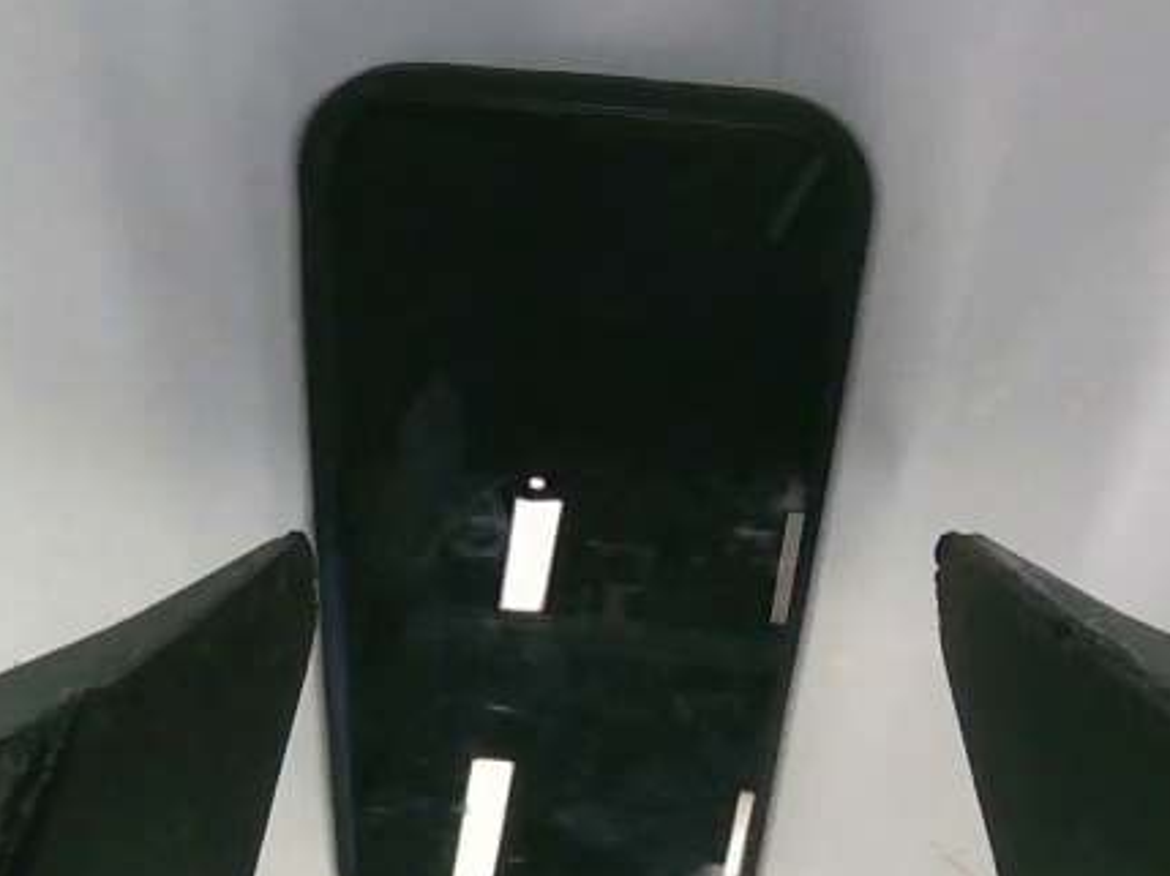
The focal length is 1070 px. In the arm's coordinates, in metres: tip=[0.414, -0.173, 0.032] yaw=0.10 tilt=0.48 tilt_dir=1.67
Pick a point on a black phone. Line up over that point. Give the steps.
Black phone: pixel (585, 282)
Going straight down, the gripper lands at: (622, 515)
Gap right in the image: about -0.004 m
Gap up in the image: about 0.037 m
Image right, in the arm's axes = (cos(yaw), sin(yaw)) = (cos(0.10), sin(0.10)) = (0.995, 0.100)
Image up, in the arm's axes = (-sin(yaw), cos(yaw)) = (-0.100, 0.995)
Move = gap right * image right + gap up * image up = -0.004 * (0.995, 0.100) + 0.037 * (-0.100, 0.995) = (-0.008, 0.036) m
Goal = tip + move = (0.414, -0.173) + (-0.008, 0.036) = (0.406, -0.137) m
Distance to move = sqrt((-0.008)^2 + 0.036^2) = 0.037 m
Lined up before the move (within 0.02 m)? 0.037 >= 0.02, so no
